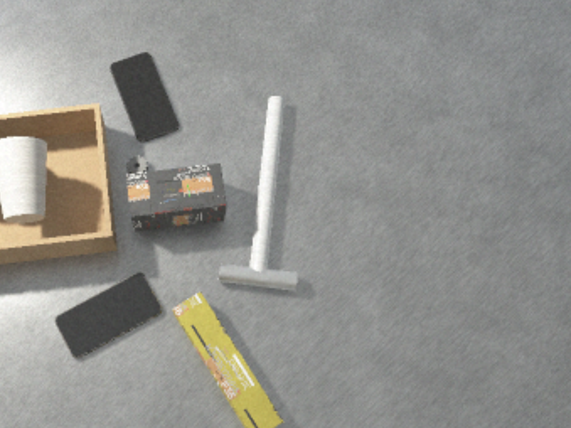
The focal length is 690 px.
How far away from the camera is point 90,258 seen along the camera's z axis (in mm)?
972

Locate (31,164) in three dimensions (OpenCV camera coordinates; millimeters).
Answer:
(-341, -68, 887)

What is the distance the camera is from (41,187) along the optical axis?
89.8 cm

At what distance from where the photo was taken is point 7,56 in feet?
3.46

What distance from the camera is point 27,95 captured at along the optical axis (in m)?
1.04

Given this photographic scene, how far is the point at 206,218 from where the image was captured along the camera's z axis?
0.99 meters

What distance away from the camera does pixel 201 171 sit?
3.157ft

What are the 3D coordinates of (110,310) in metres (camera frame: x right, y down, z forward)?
(-0.249, 0.137, 0.944)

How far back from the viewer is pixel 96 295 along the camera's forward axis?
0.95m

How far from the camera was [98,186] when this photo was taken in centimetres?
100.5

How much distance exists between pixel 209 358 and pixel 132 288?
6.05 inches

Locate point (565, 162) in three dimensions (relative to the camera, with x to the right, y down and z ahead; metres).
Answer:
(0.413, -0.074, 1.120)

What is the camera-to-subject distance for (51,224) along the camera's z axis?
3.203 ft
